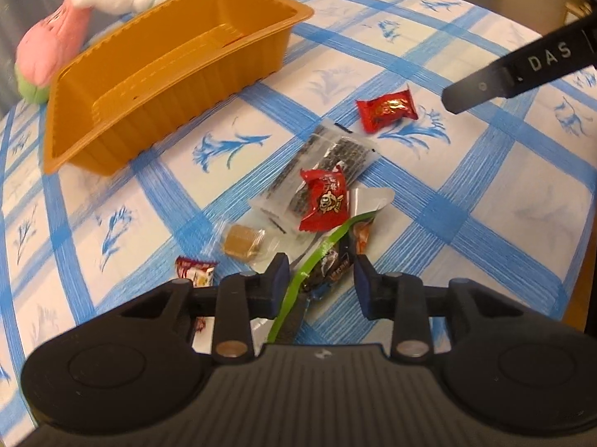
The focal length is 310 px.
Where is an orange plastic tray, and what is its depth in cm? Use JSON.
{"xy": [219, 37], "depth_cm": 35.3}
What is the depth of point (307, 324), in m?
0.162
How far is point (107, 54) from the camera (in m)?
0.297
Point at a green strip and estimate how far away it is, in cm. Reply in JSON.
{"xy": [311, 259], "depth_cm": 15.0}
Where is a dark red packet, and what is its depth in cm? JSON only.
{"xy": [380, 111], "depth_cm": 23.1}
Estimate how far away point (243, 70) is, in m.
0.264
